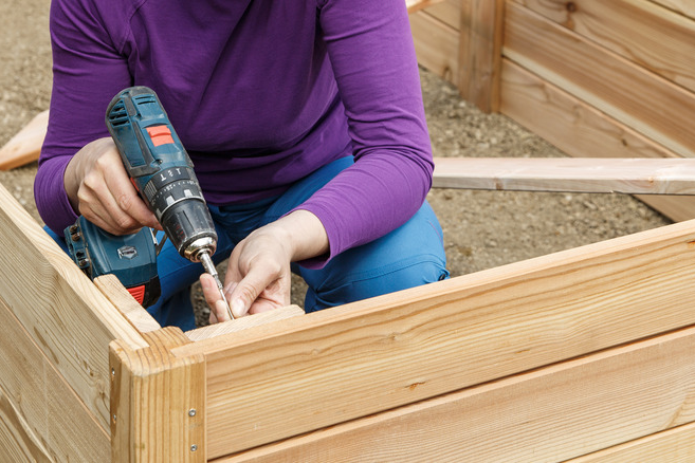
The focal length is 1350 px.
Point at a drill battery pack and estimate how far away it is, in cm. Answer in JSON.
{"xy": [116, 258], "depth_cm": 146.2}
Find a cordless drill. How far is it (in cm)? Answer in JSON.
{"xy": [158, 180], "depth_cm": 137.6}
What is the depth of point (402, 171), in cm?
150.5
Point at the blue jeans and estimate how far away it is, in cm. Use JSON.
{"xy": [326, 283], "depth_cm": 161.0}
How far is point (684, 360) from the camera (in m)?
1.400
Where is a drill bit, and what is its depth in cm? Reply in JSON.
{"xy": [216, 277], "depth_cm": 134.6}
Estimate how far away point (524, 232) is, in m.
2.413
